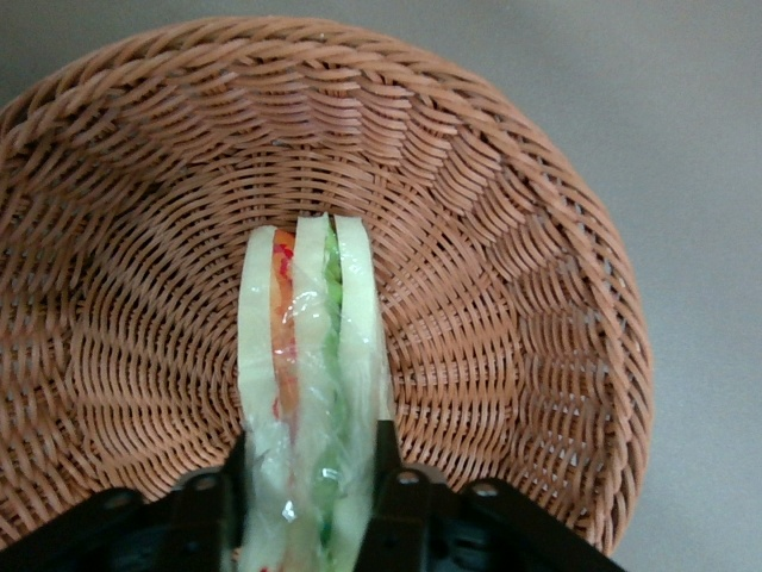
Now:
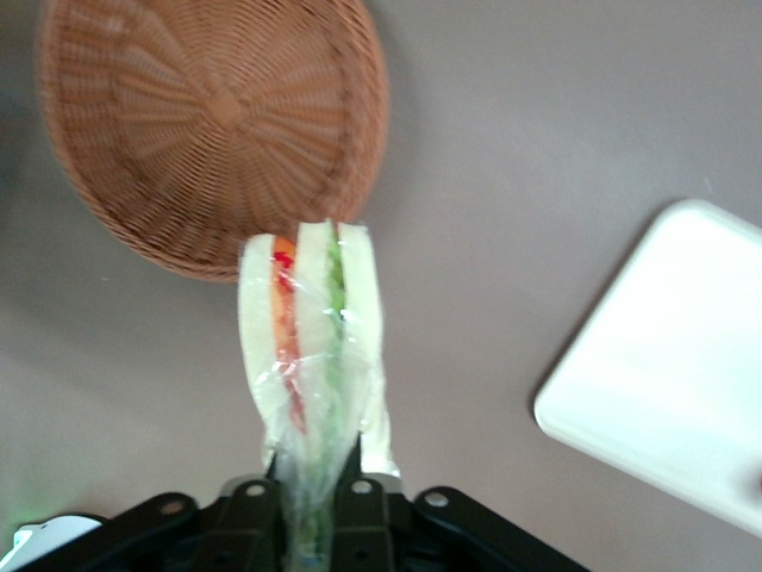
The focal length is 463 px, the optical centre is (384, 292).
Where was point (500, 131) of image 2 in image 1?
[727, 540]
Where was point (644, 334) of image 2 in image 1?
out of view
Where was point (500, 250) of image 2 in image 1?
out of view
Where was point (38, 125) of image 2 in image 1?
out of view
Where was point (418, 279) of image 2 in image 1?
out of view
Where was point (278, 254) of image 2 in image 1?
moved
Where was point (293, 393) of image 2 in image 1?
moved
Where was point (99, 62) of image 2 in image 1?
[72, 234]
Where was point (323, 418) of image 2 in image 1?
moved
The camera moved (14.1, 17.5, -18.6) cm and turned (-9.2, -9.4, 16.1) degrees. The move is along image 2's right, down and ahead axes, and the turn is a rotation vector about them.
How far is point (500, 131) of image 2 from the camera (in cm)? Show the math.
Match in image 1: (727, 540)
Lens distortion: small
With the camera's turn undone = (727, 540) rotated by (9.2, 9.4, -16.1) degrees = (890, 360)
Disparity in x = 890 − 500 = 390 px
Pixels from centre = 890 − 384 = 506 px
Depth = (focal length × move right − pixels from centre × move ahead) / disparity = (463 × 14.1 − 506 × (-18.6)) / 390 = (6528.3 − (-9411.6)) / 390 = 15939.9 / 390 = 40.9 cm
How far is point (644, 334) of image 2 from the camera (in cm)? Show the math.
Match in image 1: out of view, so can't triangulate
Depth by eye ≈ 44.9 cm
